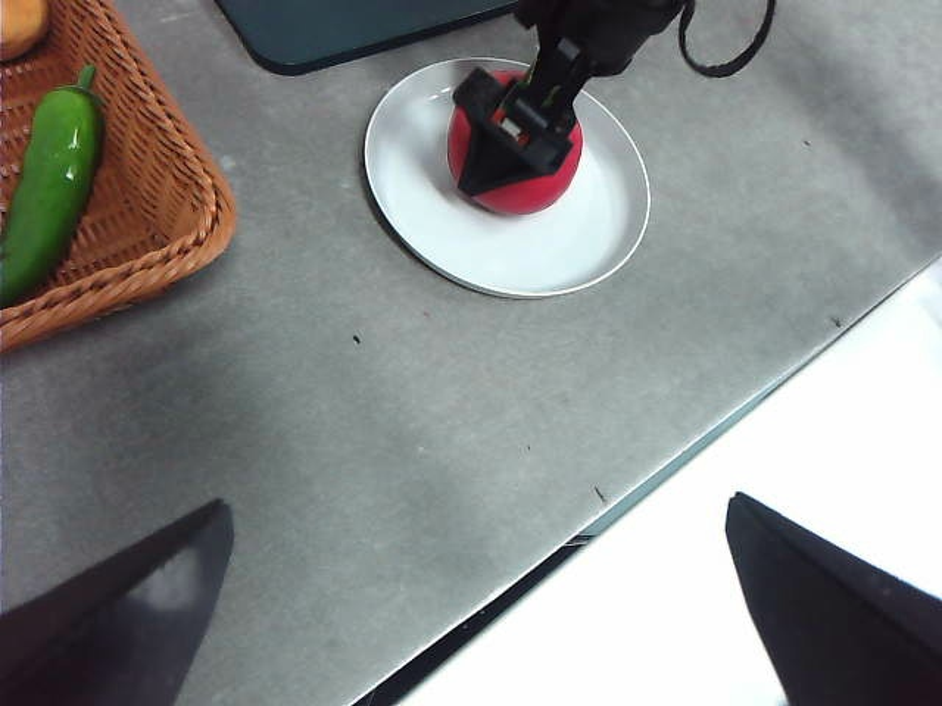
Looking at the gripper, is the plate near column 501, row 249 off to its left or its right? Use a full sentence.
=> With the gripper as reference, the plate near column 501, row 249 sits to the right.
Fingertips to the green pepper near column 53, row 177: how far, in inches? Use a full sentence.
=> The distance separating the green pepper near column 53, row 177 from the fingertips is 12.5 in.
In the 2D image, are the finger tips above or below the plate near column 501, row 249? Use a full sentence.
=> In the 2D image, the finger tips are below the plate near column 501, row 249.
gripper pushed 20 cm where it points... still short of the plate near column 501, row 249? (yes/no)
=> Yes
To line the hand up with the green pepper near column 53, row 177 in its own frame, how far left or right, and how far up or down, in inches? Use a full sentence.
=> To center the green pepper near column 53, row 177 on the tool axis, the gripper moves 8.3 in left and 1.5 in up.
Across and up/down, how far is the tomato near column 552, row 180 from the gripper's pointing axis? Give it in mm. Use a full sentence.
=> The alignment correction needed for the tomato near column 552, row 180 in the gripper's own frame is 40 mm right and 30 mm up.
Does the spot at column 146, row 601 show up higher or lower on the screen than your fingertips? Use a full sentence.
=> The spot at column 146, row 601 is lower in the shot.
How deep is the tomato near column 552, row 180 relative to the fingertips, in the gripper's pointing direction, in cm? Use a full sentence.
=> The remaining forward travel before the fingers are even with the tomato near column 552, row 180 is 29.4 cm.
